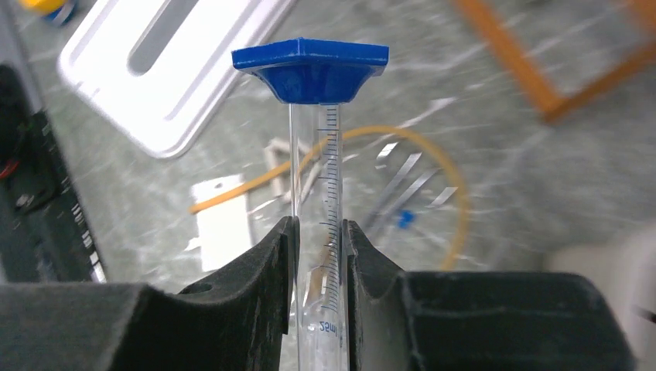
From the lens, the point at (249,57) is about 11 cm away.
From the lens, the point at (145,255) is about 38 cm away.
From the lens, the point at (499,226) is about 32 cm away.
